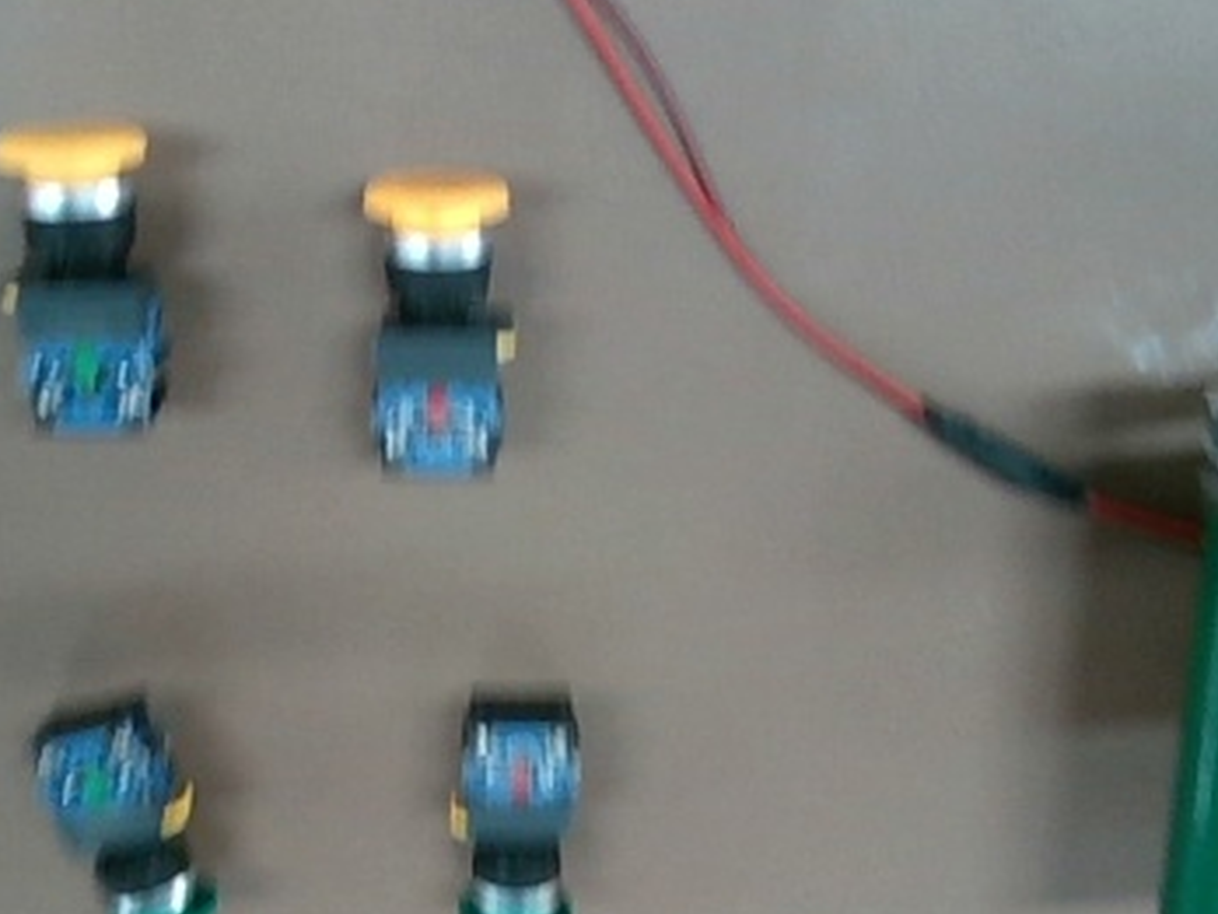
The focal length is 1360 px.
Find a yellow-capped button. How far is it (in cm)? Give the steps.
Pixel: (414, 201)
Opposite edges: (365, 203), (509, 203)
Size in pixels = 509 - 365 = 144 px
Actual size: about 3.8 cm
Distance = focal length * actual size / size in pixels = 1360 * 3.8 / 144 = 35.9 cm
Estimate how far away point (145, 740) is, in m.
0.418
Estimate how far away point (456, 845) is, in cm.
45.9
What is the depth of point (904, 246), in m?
0.387
